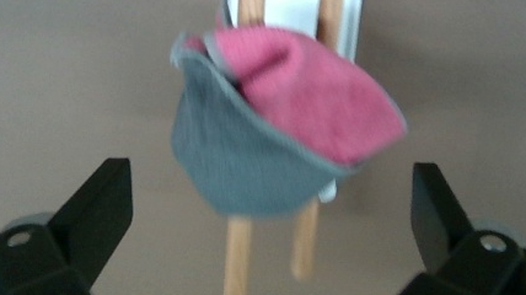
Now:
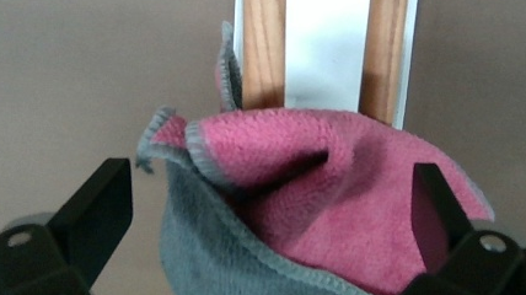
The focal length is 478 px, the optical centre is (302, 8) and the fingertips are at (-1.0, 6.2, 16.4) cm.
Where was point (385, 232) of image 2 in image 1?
[328, 123]
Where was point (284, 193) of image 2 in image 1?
[262, 79]
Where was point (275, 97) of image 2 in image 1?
[259, 22]
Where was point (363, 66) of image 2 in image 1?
[317, 14]
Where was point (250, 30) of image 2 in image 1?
out of view
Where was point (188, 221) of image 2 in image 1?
[199, 103]
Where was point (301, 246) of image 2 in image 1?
[274, 119]
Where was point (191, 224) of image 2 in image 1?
[201, 104]
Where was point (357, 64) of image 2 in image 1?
[314, 17]
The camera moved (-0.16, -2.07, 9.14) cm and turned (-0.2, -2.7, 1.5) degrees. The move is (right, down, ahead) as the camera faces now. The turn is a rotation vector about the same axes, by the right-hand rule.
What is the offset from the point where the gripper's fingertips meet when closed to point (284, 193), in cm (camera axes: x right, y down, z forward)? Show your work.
Match in image 1: (262, 79)
Lens distortion: small
Without the rotation = (262, 79) rotated by (0.2, 2.7, -1.5) degrees = (286, 78)
Parallax in y = 78 - 193 = -115 px
Pixels from centre = 78 - 8 = 70 px
Depth = (focal length · move down - pixels from centre · move ahead) / parallax = (478 · (-2.07) - 70 · 9.14) / (-115) = (-989.46 - 639.8) / (-115) = -1629.26 / (-115) = 14.2 cm
Right of the camera = (x - centre x) · depth / focal length = (284 - 302) · 14.2 / 478 = -0.5 cm
Down from the camera = (y - centre y) · depth / focal length = (193 - 8) · 14.2 / 478 = 5.5 cm
Offset = (right, down, depth) - fingertips = (-0.5, 5.5, 14.2) - (-1.0, 6.2, 16.4) = (0.5, -0.7, -2.2) cm
Between the fingers? yes
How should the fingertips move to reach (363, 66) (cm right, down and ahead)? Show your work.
Match in image 1: (317, 14)
Lens distortion: small
Without the rotation = (317, 14) rotated by (0.2, 2.7, -1.5) degrees = (340, 12)
Parallax in y = 12 - 66 = -54 px
Pixels from centre = 12 - 8 = 4 px
Depth = (focal length · move down - pixels from centre · move ahead) / parallax = (478 · (-2.07) - 4 · 9.14) / (-54) = (-989.46 - 36.56) / (-54) = -1026.02 / (-54) = 19.0 cm
Right of the camera = (x - centre x) · depth / focal length = (363 - 302) · 19.0 / 478 = 2.4 cm
Down from the camera = (y - centre y) · depth / focal length = (66 - 8) · 19.0 / 478 = 2.3 cm
Offset = (right, down, depth) - fingertips = (2.4, 2.3, 19.0) - (-1.0, 6.2, 16.4) = (3.4, -3.9, 2.6) cm
Between the fingers? no
